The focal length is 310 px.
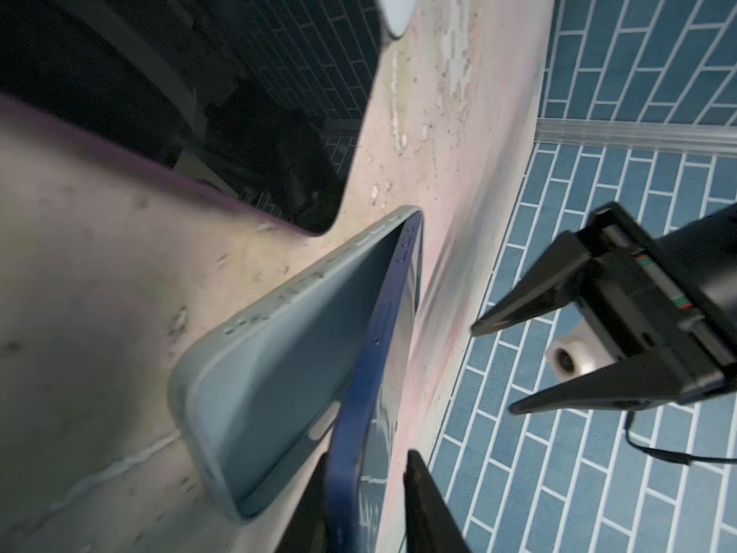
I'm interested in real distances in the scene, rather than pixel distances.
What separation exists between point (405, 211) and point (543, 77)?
21.35 inches

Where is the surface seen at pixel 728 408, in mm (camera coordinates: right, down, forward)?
(521, 177, 446)

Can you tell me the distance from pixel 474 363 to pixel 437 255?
0.385 meters

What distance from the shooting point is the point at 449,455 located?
0.546 m

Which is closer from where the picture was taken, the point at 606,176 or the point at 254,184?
the point at 254,184

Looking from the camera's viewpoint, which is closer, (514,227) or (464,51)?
(464,51)

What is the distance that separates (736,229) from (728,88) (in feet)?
1.924

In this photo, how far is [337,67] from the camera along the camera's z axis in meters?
0.090

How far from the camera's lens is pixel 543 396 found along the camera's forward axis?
167 millimetres

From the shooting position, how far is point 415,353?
0.287m

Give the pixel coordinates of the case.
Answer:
(290,344)

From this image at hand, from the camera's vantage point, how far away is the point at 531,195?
2.176 feet

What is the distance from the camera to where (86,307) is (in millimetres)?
61

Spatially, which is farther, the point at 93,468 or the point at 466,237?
the point at 466,237

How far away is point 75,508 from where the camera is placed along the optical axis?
67mm

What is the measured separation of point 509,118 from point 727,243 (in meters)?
0.277

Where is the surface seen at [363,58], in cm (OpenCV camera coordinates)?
(-0.1, -6.3, 9.9)

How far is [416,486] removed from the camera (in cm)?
7.6
